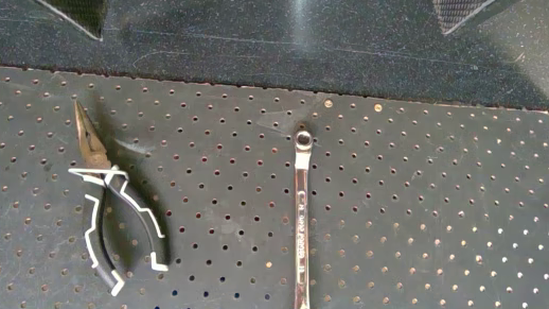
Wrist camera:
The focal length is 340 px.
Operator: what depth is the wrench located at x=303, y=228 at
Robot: 12.0 inches
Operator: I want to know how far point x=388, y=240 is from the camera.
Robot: 12.5 inches
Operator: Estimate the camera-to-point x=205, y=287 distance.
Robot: 11.6 inches
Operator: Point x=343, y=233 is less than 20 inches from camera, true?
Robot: yep
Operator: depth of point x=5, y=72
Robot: 13.0 inches
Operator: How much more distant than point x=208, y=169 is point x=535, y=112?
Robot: 1.9 inches
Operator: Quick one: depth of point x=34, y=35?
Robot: 11.8 inches
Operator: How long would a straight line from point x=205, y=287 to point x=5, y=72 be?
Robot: 11.0 inches
